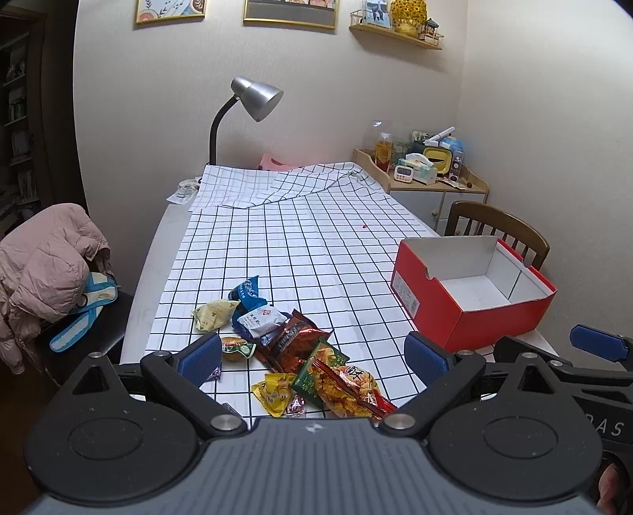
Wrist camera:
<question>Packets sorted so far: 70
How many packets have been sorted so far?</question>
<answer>70 packets</answer>
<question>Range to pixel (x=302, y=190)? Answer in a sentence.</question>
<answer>The camera is 103.9 cm from pixel (x=302, y=190).</answer>
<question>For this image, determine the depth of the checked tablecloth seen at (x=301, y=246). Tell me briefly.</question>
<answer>71.7 cm or so.</answer>
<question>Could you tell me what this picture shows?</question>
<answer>A robot's gripper faces a table covered with a white cloth with a black grid, holding a pile of colourful snack packets, an open red and white box and a silver desk lamp, with a cabinet and chairs around it.</answer>
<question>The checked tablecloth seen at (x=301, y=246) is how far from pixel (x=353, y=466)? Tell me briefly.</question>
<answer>Approximately 67.6 cm.</answer>
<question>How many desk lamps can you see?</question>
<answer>There is one desk lamp.</answer>
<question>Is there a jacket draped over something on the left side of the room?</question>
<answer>Yes, a puffy pinkish jacket is draped over a seat on the left.</answer>
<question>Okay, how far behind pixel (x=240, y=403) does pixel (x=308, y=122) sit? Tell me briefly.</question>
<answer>83.6 cm, approximately.</answer>
